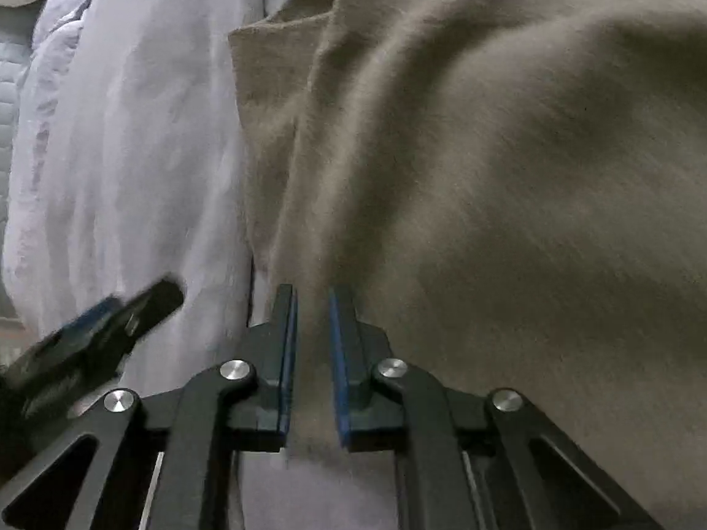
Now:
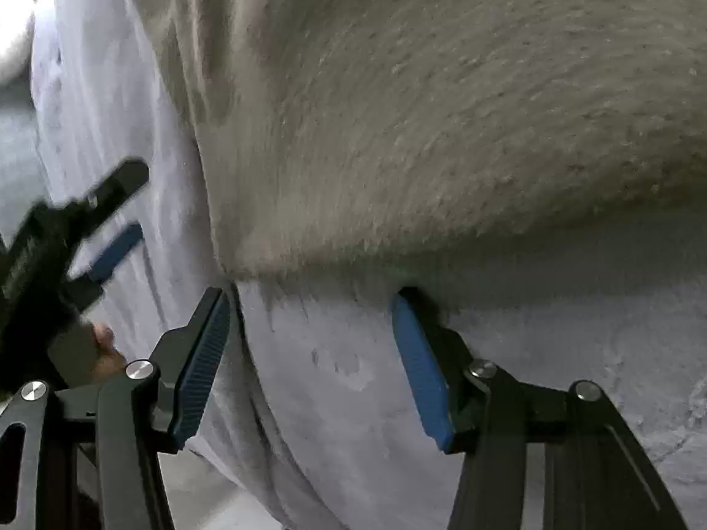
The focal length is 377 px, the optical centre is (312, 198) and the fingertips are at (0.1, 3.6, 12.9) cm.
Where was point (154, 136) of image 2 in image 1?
[200, 226]
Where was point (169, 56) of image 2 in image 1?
[268, 165]
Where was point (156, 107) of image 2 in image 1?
[217, 198]
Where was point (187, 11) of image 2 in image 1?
[324, 141]
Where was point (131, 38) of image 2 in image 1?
[204, 88]
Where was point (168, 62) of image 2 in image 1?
[264, 172]
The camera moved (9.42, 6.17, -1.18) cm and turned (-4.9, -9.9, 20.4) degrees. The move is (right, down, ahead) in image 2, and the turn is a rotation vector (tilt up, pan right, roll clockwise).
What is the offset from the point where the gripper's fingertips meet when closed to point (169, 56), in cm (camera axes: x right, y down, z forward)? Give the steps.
Match in image 1: (268, 165)
Lens distortion: too large to triangulate
Estimated depth ≈ 21.7 cm
Right of the camera ≈ -9.2 cm
Down from the camera ≈ -9.2 cm
Offset = (right, down, depth) − fingertips = (-9.2, -9.2, 21.7) − (0.1, 3.6, 12.9) = (-9.3, -12.8, 8.8) cm
Between the fingers? no
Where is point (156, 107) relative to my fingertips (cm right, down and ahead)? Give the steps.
Match in image 1: (217, 198)
Lens distortion: too large to triangulate
Estimated depth ≈ 25.4 cm
Right of the camera ≈ -11.4 cm
Down from the camera ≈ -6.7 cm
Offset = (right, down, depth) − fingertips = (-11.4, -6.7, 25.4) − (0.1, 3.6, 12.9) = (-11.5, -10.3, 12.5) cm
Between the fingers? no
